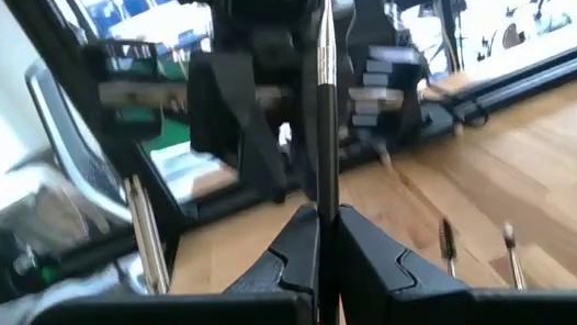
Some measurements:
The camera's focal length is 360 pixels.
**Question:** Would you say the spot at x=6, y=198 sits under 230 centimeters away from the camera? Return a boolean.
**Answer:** true

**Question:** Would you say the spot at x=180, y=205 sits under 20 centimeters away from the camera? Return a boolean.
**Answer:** false

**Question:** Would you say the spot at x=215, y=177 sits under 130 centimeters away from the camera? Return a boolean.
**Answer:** true

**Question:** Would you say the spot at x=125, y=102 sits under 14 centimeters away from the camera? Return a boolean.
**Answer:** false

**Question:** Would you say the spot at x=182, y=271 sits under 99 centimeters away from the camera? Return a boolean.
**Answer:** true

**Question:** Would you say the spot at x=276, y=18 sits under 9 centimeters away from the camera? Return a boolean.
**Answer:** false

